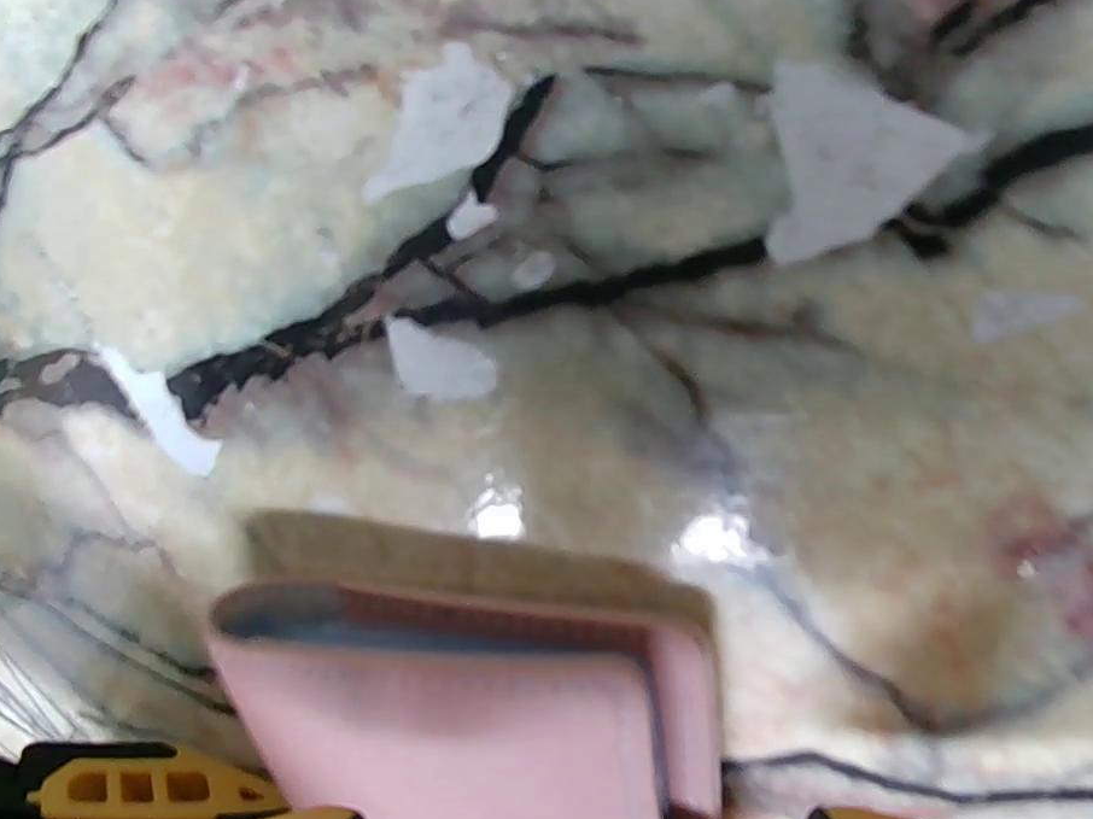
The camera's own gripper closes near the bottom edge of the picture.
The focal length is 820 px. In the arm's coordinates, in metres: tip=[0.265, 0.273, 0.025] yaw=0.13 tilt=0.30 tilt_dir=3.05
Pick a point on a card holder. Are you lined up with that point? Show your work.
Card holder: pixel (527, 756)
Going straight down, the gripper lands at: (633, 736)
Offset right in the picture ≈ -0.014 m
Offset up in the picture ≈ -0.007 m
Picture right, in the arm's axes = (cos(yaw), sin(yaw)) = (cos(0.13), sin(0.13)) = (0.992, 0.130)
Picture up, in the arm's axes = (-sin(yaw), cos(yaw)) = (-0.130, 0.992)
Move = offset right · picture right + offset up · picture up = -0.014 · (0.992, 0.130) + (-0.007) · (-0.130, 0.992) = (-0.013, -0.009) m
Target = tip + move = (0.265, 0.273) + (-0.013, -0.009) = (0.252, 0.264) m
Distance to move = √((-0.013)² + (-0.009)²) = 0.016 m
Lined up (within 0.02 m)? 0.016 < 0.02, so yes
